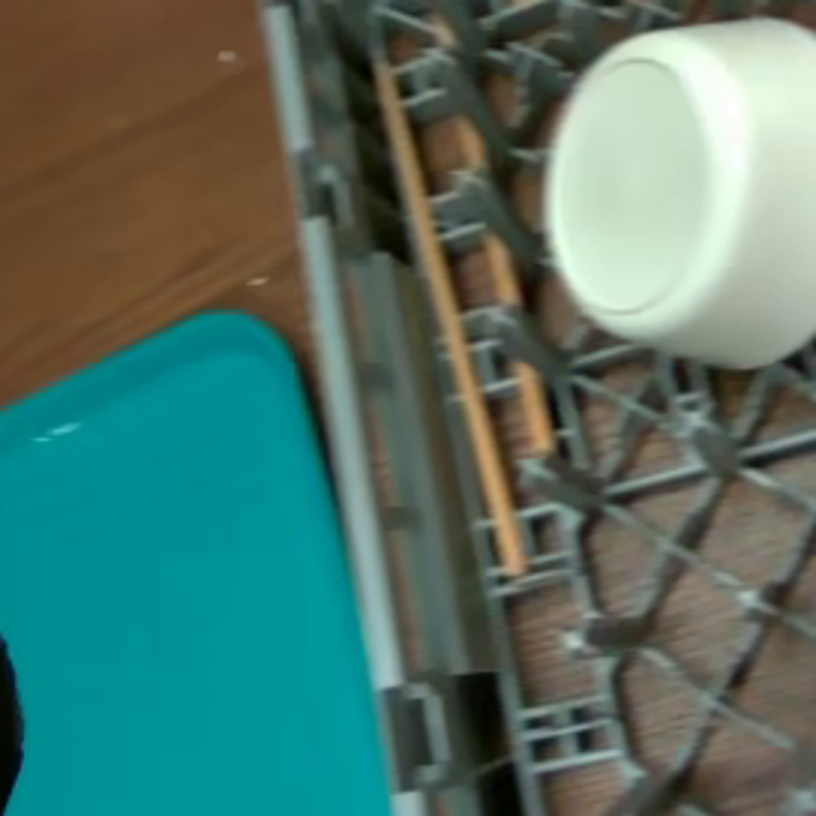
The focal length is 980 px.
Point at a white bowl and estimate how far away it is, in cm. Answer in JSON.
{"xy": [715, 151], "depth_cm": 27.8}
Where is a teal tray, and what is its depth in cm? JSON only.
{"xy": [115, 523], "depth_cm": 45.5}
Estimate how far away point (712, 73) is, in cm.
28.2
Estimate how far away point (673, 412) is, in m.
0.374
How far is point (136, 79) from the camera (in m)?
0.536
